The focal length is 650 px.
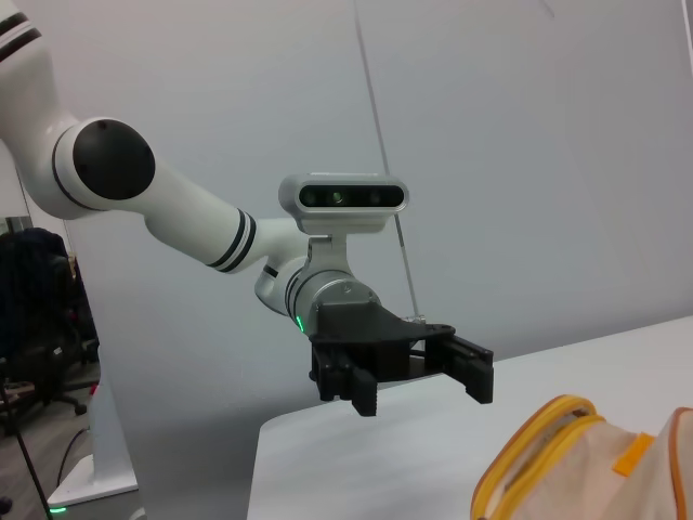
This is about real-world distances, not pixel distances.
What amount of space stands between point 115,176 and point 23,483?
2.804 meters

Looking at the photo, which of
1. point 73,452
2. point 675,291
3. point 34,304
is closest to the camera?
point 675,291

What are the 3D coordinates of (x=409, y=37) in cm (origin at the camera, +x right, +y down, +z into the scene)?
(7.0, -27.8, 81.7)

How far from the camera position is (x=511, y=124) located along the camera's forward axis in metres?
0.847

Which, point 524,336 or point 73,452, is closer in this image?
point 524,336

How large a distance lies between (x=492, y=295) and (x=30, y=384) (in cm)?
393.0

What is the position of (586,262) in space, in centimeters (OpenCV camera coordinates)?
(31.2, 0.2, 88.3)

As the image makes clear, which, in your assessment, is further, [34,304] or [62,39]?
[34,304]

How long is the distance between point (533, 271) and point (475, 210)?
0.114 meters

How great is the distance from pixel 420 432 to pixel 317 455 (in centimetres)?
10.9

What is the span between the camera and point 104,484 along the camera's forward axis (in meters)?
2.045

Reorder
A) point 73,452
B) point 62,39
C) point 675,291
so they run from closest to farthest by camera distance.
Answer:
point 62,39 → point 675,291 → point 73,452

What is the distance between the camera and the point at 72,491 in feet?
6.742

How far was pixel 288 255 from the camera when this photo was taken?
580 millimetres

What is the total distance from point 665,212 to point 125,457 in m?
1.738

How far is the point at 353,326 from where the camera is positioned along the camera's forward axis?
44.7cm

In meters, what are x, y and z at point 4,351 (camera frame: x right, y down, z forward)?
(-1.914, 0.494, 3.636)

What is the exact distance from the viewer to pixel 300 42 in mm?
801

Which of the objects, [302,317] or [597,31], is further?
[597,31]

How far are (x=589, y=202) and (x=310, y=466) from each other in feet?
1.652

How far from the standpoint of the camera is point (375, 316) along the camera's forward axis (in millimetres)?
462

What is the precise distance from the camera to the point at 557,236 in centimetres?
87.5

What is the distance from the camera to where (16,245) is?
368.0 cm
